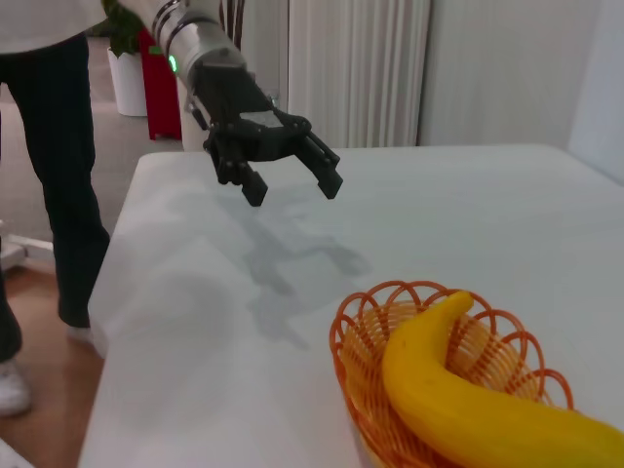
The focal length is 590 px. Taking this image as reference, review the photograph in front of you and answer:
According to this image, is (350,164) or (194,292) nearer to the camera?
(194,292)

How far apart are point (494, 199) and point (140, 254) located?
0.39 metres

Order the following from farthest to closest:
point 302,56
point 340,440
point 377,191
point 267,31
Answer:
1. point 267,31
2. point 302,56
3. point 377,191
4. point 340,440

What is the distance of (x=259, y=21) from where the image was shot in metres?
2.14

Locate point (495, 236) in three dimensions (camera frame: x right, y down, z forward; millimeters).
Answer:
(177, 1, 590)

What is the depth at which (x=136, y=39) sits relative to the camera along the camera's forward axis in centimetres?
301.1

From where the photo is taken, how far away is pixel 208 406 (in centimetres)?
35.9

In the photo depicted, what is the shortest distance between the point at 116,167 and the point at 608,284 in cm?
240.5

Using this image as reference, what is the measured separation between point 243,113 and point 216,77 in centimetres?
4.2

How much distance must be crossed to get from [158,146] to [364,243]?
250.5 centimetres

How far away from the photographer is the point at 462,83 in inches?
53.02

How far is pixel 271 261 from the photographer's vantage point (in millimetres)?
528

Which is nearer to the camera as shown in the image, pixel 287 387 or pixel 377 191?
pixel 287 387

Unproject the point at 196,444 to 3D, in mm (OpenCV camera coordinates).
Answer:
(-68, 117, 332)

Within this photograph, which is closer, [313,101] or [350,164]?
[350,164]

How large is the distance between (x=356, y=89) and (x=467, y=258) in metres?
1.14

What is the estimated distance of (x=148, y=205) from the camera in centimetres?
63.7

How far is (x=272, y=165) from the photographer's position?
0.77 metres

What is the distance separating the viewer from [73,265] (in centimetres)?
138.2

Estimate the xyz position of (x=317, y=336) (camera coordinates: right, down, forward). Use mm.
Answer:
(-1, 73, 426)

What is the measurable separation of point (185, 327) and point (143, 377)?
59mm

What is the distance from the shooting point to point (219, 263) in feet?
1.71

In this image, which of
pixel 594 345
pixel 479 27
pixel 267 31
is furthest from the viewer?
pixel 267 31
